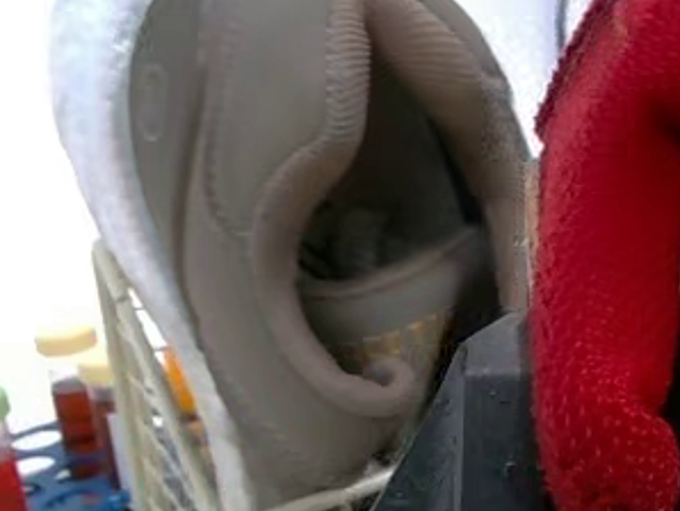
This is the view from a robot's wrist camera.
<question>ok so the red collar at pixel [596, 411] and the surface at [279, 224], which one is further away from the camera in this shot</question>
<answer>surface at [279, 224]</answer>
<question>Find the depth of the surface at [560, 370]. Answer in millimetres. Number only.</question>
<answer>60</answer>
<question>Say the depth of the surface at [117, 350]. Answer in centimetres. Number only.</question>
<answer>23.9</answer>
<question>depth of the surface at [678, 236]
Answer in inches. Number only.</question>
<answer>2.5</answer>
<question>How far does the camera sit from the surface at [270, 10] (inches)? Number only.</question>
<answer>6.1</answer>
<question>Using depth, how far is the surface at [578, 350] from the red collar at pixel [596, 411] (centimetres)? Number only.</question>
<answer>0.4</answer>
